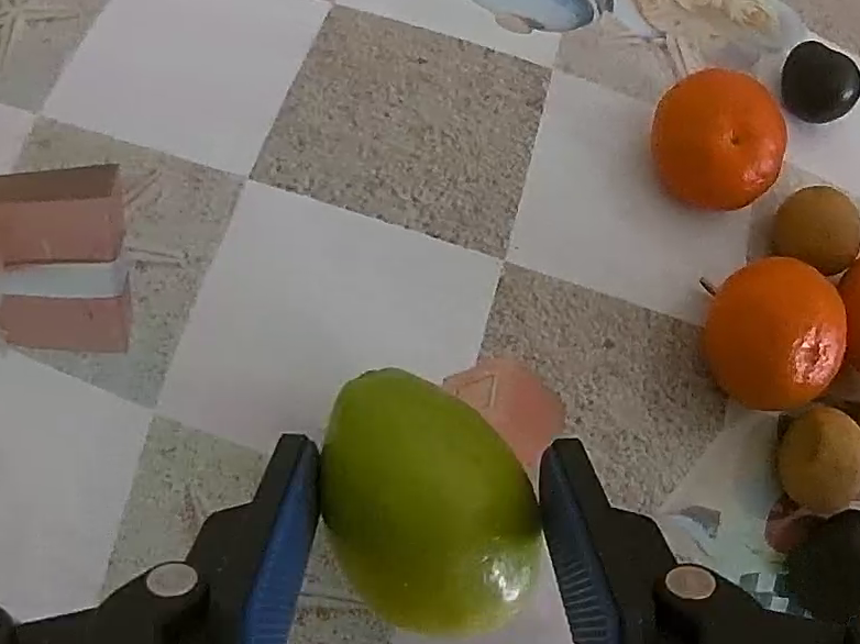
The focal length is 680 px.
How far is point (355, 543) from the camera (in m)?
0.11
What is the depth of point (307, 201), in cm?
16.4
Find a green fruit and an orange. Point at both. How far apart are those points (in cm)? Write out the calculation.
Green fruit: at (425, 500), depth ≈ 10.8 cm
Orange: at (773, 326), depth ≈ 13.5 cm
Offset across the image ≈ 8.2 cm
Depth offset = 13.5 - 10.8 = 2.7 cm
Distance = √(offset across the image² + depth offset²) = √(8.2² + 2.7²) = 8.6 cm
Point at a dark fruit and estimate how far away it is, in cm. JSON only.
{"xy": [823, 78], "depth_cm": 17.5}
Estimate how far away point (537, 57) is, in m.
0.19
